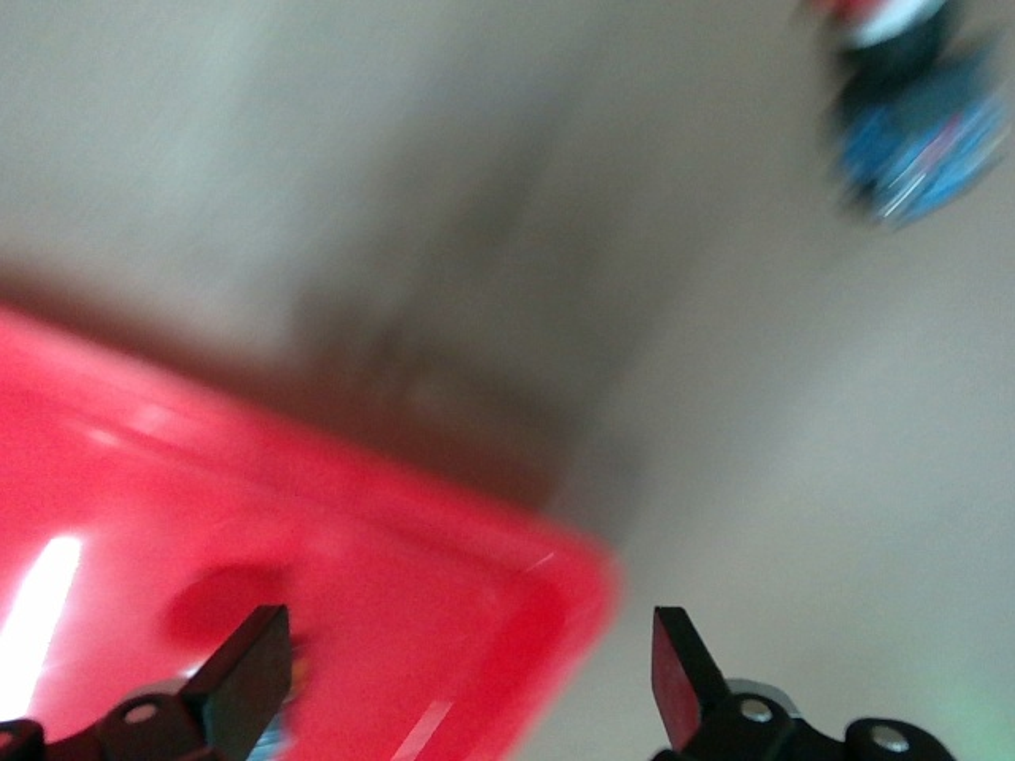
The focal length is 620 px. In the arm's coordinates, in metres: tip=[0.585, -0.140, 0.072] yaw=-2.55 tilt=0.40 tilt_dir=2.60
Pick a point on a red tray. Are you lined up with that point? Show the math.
Red tray: at (167, 508)
Where the gripper would land: (455, 515)
Offset right in the image ≈ -0.100 m
Offset up in the image ≈ -0.002 m
Image right, in the arm's axes = (cos(yaw), sin(yaw)) = (cos(-2.55), sin(-2.55)) = (-0.830, -0.558)
Image up, in the arm's axes = (-sin(yaw), cos(yaw)) = (0.558, -0.830)
Move = offset right · image right + offset up · image up = -0.100 · (-0.830, -0.558) + (-0.002) · (0.558, -0.830) = (0.082, 0.057) m
Target = tip + move = (0.585, -0.140) + (0.082, 0.057) = (0.667, -0.083) m
Distance to move = √(0.082² + 0.057²) = 0.100 m
Lined up (within 0.02 m)? 0.100 ≥ 0.02, so no
